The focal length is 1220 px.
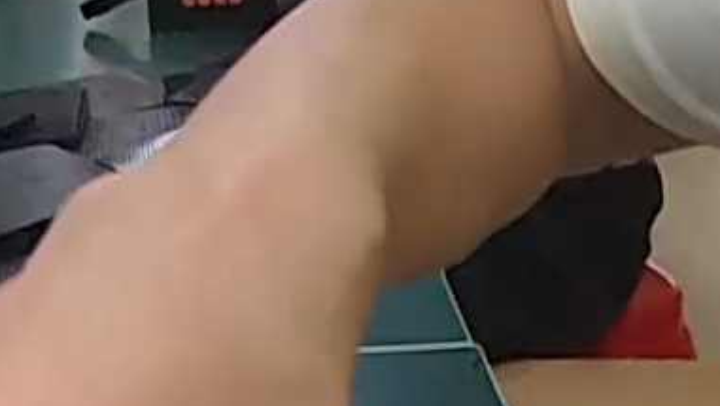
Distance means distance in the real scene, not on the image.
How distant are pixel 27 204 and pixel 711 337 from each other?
0.915 metres

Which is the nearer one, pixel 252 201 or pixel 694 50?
pixel 252 201

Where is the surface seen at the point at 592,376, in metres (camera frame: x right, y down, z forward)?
(0.200, 0.150, 1.073)

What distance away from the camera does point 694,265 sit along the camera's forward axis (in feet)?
4.137

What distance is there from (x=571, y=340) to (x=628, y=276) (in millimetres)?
94

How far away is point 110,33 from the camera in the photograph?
102.2 cm

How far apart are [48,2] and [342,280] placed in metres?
1.055

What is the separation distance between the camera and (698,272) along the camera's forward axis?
1.279 m

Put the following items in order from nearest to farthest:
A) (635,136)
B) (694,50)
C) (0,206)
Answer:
1. (694,50)
2. (635,136)
3. (0,206)

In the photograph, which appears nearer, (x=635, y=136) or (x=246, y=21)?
(x=635, y=136)

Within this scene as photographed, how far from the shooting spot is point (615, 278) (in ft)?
4.057

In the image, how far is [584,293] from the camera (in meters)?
1.240

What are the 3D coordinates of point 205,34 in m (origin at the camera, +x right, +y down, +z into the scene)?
(-0.129, -0.140, 1.005)

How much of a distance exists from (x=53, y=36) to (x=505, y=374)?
1.835ft

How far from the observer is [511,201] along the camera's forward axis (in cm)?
35.0

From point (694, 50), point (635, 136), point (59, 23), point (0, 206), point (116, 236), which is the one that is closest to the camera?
point (116, 236)

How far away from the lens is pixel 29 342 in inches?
5.75

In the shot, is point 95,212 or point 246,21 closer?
point 95,212

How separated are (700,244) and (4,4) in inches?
28.80

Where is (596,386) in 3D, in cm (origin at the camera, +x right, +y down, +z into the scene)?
(20.2, 15.7, 106.8)

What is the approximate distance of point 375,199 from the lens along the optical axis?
8.00 inches

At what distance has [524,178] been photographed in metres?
0.349

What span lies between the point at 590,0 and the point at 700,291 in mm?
1027
